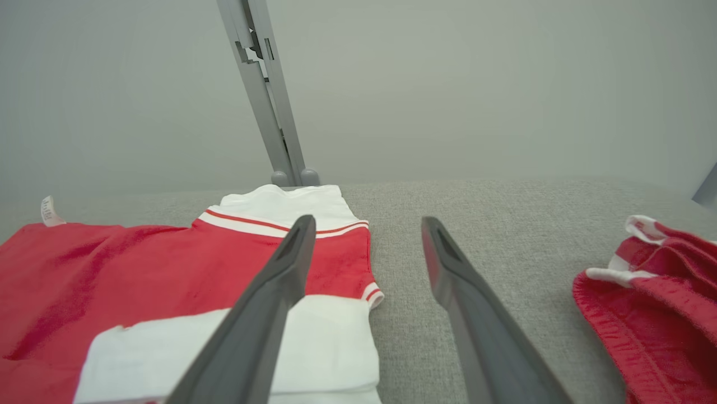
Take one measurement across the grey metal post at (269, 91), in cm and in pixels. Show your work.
Actual size ~ 7.8 cm
Opposite edges: (248, 98), (285, 87)
Apparent size = sqrt((285 - 248)**2 + (98 - 87)**2) = 39 px
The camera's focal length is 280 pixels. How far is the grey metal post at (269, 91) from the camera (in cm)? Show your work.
Distance = focal length * actual size / apparent size = 280 * 7.8 / 39 = 56.0 cm
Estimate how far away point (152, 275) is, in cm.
20.7
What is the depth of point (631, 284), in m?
0.13
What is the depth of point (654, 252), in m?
0.14
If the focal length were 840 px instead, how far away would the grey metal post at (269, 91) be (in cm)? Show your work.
Distance = focal length * actual size / apparent size = 840 * 7.8 / 39 = 168.0 cm
